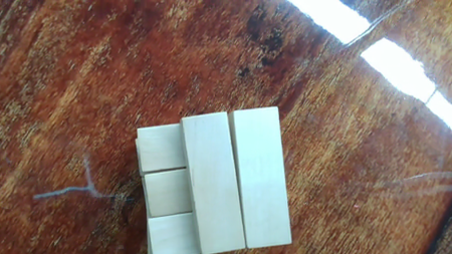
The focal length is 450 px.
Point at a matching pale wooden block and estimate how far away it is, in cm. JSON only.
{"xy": [256, 136], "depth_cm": 24.7}
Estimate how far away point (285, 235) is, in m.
0.248
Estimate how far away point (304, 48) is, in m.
0.357
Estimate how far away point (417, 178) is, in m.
0.365
